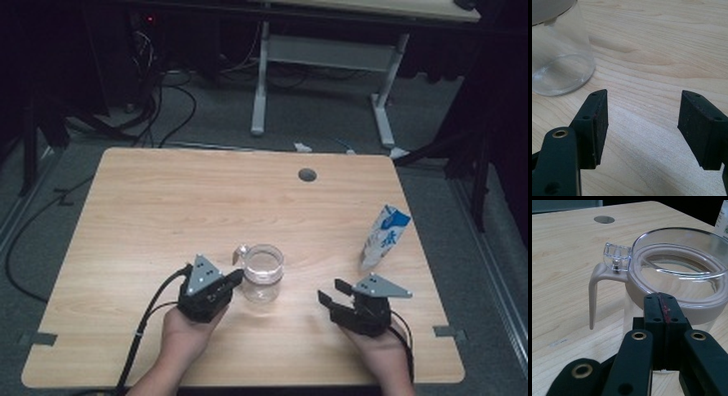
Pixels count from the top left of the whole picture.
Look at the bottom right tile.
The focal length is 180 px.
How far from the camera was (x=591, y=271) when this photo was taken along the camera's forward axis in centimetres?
27.5

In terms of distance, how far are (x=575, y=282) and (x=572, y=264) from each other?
0.048m

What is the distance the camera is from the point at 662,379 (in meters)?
0.163

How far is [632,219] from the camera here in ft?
1.461

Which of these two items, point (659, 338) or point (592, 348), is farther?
point (592, 348)

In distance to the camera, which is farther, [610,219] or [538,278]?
[610,219]

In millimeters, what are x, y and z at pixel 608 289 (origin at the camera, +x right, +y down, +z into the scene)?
(-29, -12, 248)

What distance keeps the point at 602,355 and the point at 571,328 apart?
0.048 m

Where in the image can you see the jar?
(684,269)

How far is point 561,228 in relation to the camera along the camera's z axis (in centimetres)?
37.2

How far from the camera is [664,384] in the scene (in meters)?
0.159

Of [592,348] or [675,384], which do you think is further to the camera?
[592,348]

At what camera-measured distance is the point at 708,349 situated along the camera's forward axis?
0.061 metres

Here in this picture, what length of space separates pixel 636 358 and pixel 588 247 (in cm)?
30.1

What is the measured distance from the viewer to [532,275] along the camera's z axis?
0.840 ft

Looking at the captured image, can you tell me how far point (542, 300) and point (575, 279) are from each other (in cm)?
5.4

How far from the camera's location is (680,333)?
77 millimetres

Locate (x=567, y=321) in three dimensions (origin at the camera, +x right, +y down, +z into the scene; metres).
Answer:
(-0.070, 0.026, 0.203)
